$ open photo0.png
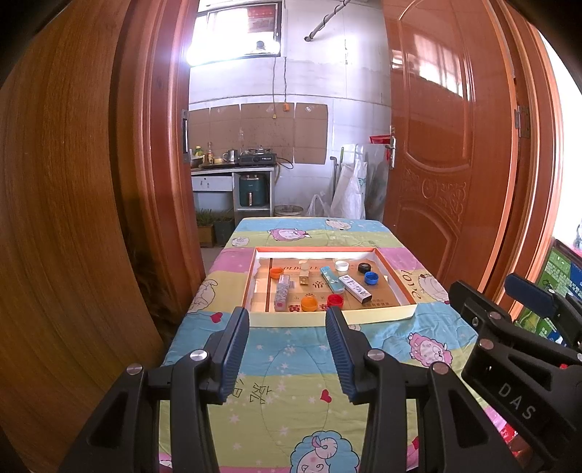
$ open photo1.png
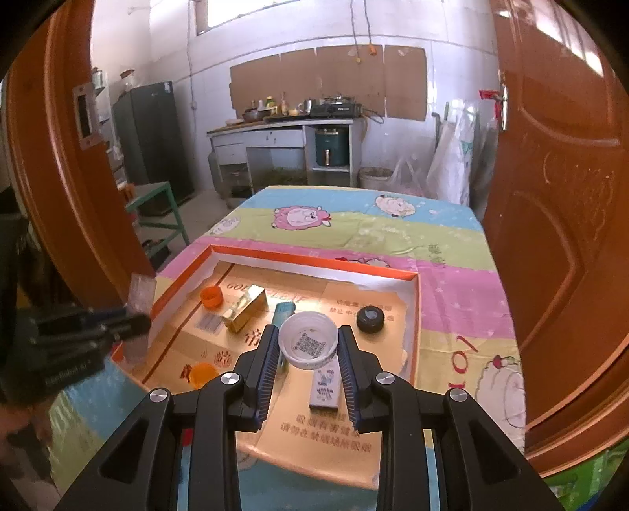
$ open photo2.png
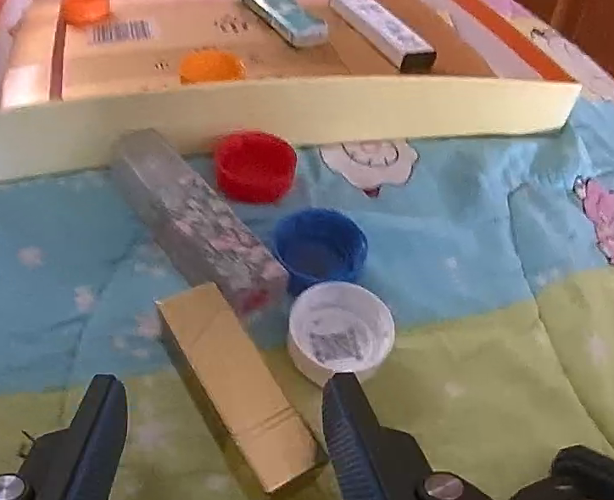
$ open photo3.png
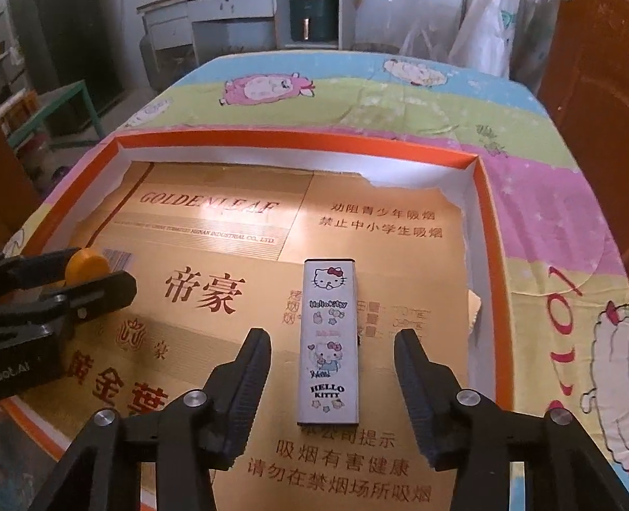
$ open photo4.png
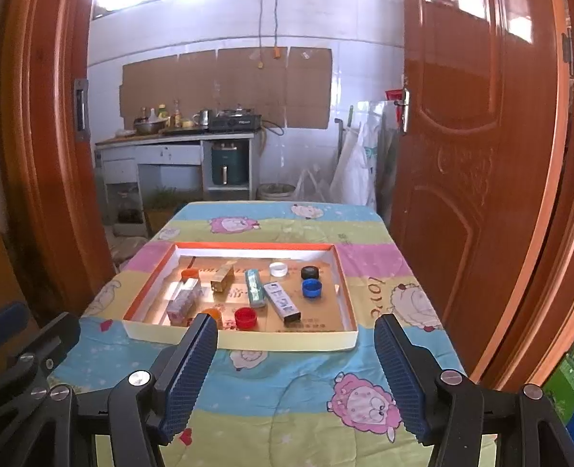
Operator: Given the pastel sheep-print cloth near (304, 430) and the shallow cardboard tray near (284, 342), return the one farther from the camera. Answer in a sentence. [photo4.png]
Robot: The shallow cardboard tray sits farther back.
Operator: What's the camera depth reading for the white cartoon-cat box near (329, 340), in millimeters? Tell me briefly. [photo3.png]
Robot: 134 mm.
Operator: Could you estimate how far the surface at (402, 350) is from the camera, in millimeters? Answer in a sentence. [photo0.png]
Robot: The depth is 289 mm.
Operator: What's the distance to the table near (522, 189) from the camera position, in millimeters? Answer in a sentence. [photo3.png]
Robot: It's roughly 214 mm from the lens.
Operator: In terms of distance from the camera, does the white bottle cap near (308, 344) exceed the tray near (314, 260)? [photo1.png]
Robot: No
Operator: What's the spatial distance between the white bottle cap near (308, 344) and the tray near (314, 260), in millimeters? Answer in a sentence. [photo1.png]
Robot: That's roughly 192 mm.
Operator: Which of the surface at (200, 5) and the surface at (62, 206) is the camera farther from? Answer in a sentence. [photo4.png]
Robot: The surface at (200, 5) lies farther out.
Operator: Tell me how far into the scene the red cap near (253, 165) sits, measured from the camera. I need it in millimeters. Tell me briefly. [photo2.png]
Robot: Estimated at 196 mm.
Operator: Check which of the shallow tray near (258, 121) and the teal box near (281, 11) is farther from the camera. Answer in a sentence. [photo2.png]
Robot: That would be the teal box.
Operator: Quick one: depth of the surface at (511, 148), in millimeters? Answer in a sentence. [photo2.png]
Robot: Its depth is about 240 mm.
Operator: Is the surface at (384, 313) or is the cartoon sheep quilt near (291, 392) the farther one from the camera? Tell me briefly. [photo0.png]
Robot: The surface at (384, 313), by depth.
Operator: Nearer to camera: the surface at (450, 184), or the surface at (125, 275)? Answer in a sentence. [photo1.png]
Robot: That would be the surface at (125, 275).
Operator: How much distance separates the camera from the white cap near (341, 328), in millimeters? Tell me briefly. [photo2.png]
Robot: Roughly 149 mm.
